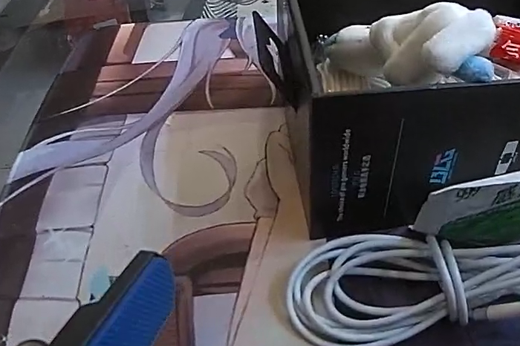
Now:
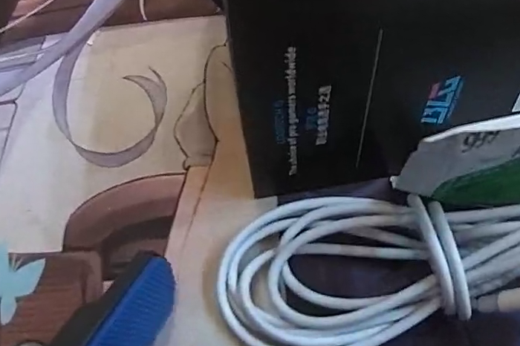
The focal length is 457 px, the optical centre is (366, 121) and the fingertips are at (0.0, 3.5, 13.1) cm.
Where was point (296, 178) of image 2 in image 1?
[340, 224]
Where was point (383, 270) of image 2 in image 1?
[406, 288]
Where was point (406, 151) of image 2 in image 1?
[419, 202]
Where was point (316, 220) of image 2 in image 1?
[360, 250]
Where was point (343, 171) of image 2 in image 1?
[373, 220]
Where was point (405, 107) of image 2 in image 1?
[418, 171]
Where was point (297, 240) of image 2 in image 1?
[345, 265]
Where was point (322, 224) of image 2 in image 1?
[364, 254]
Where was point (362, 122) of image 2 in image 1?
[388, 182]
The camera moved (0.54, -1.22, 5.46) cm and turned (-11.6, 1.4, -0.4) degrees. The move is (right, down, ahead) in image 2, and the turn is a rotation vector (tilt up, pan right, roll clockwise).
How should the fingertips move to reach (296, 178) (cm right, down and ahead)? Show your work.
In image 1: (340, 224)
Lens distortion: small
Corrected for the turn = (340, 224) rotated by (11.6, -1.4, 0.4) degrees = (329, 130)
Disparity in y = 130 - 178 = -48 px
Pixels from centre = 130 - 121 = 9 px
Depth = (focal length · move down - pixels from centre · move ahead) / disparity = (457 · (-1.22) - 9 · 5.46) / (-48) = (-557.54 - 49.14) / (-48) = -606.68 / (-48) = 12.6 cm
Right of the camera = (x - centre x) · depth / focal length = (296 - 366) · 12.6 / 457 = -1.9 cm
Down from the camera = (y - centre y) · depth / focal length = (178 - 121) · 12.6 / 457 = 1.6 cm
From the fingertips = (right, down, depth) - fingertips = (-1.9, 1.6, 12.6) - (0.0, 3.5, 13.1) = (-1.9, -1.9, -0.5) cm
Between the fingers? no
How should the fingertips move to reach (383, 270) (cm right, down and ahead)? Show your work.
In image 1: (406, 288)
Lens distortion: small
Corrected for the turn = (406, 288) rotated by (11.6, -1.4, 0.4) degrees = (392, 189)
Disparity in y = 189 - 270 = -81 px
Pixels from centre = 189 - 121 = 68 px
Depth = (focal length · move down - pixels from centre · move ahead) / disparity = (457 · (-1.22) - 68 · 5.46) / (-81) = (-557.54 - 371.28) / (-81) = -928.82 / (-81) = 11.5 cm
Right of the camera ≈ 0.4 cm
Down from the camera ≈ 3.9 cm
From the fingertips = (right, down, depth) - fingertips = (0.4, 3.9, 11.5) - (0.0, 3.5, 13.1) = (0.4, 0.4, -1.6) cm
Between the fingers? yes
